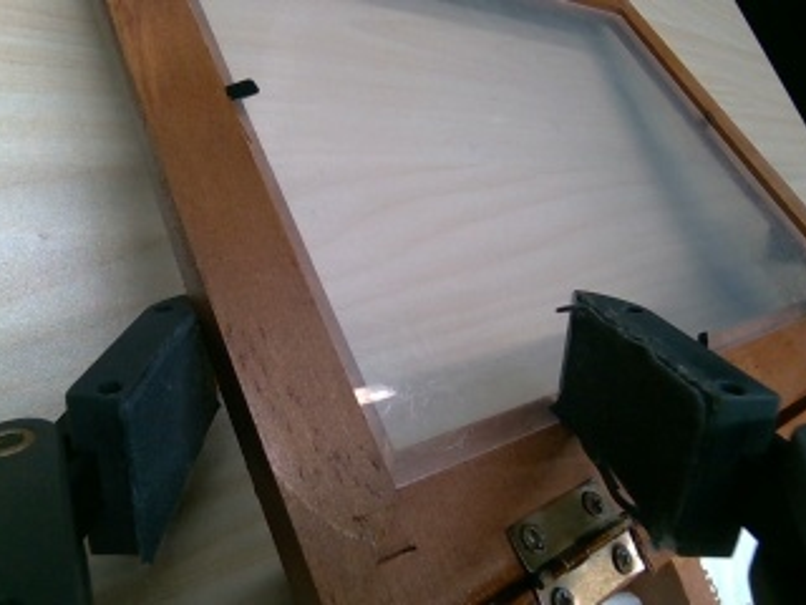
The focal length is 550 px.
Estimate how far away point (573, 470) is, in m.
0.08
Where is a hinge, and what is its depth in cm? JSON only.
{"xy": [573, 540], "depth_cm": 8.4}
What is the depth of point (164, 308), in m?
0.08
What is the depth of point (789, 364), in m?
0.14
